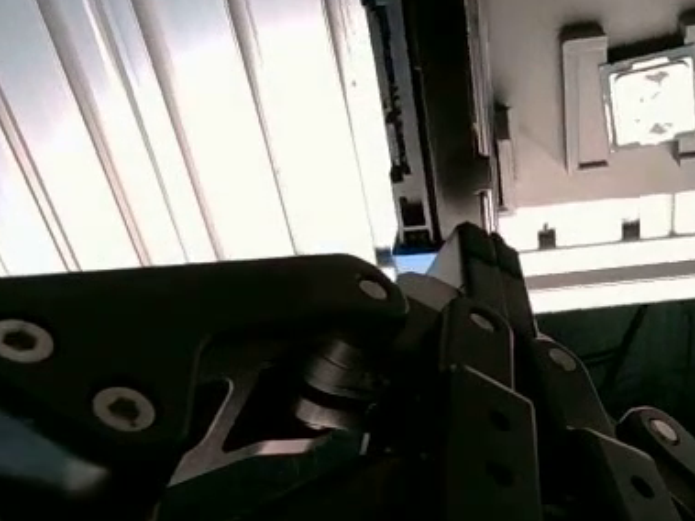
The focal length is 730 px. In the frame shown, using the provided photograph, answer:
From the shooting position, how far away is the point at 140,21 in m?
0.33

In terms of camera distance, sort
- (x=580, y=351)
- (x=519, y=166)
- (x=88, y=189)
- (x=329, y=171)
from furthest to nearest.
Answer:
1. (x=580, y=351)
2. (x=88, y=189)
3. (x=329, y=171)
4. (x=519, y=166)

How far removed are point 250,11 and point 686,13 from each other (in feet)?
0.58

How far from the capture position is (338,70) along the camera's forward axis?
32.2 cm

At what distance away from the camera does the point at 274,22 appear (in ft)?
1.04

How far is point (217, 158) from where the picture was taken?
13.78 inches

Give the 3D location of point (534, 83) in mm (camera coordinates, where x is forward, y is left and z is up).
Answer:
(305, -79, 74)

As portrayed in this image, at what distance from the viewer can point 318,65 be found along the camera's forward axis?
12.70 inches

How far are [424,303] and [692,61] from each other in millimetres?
215

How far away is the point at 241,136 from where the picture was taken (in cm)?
34.3

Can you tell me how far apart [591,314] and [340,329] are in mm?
1264

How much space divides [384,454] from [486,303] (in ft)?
0.16

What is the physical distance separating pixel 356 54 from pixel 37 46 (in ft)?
0.45

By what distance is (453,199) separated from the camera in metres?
0.17

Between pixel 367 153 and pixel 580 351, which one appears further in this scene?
pixel 580 351

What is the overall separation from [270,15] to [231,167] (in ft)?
0.24

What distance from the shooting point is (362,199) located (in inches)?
13.75

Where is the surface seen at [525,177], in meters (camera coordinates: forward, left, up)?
(0.327, -0.081, 0.038)

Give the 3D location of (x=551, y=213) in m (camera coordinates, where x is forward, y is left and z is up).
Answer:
(0.340, -0.097, 0.022)

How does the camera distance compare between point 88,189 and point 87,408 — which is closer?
point 87,408

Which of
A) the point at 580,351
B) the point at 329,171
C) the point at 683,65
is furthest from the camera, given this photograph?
the point at 580,351

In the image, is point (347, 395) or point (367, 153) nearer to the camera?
point (347, 395)

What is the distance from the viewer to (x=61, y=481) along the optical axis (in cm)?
7.1
